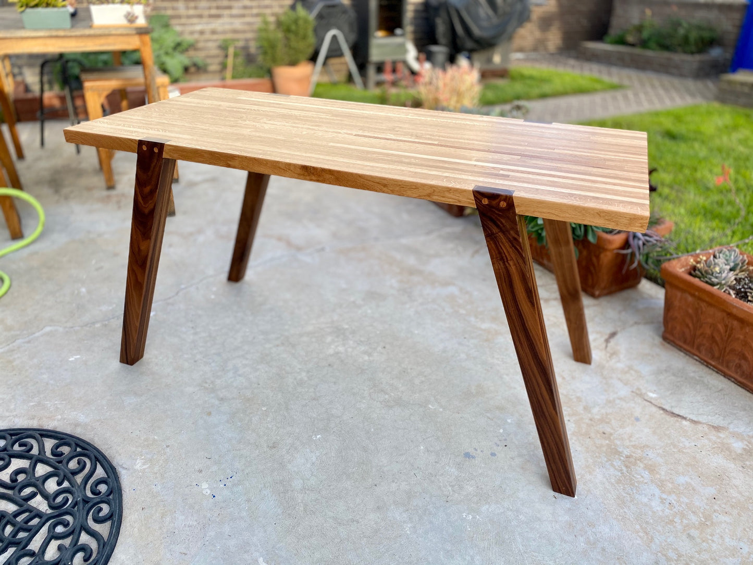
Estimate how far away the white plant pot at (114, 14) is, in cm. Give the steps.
Edges: (90, 15), (144, 13)
True span ≈ 30.3 cm
Apparent span = sqrt((144 - 90)^2 + (15 - 13)^2) = 54 px
Focal length ≈ 570 px
Distance from the camera = focal length * true span / apparent span = 570 * 30.3 / 54 = 319.8 cm
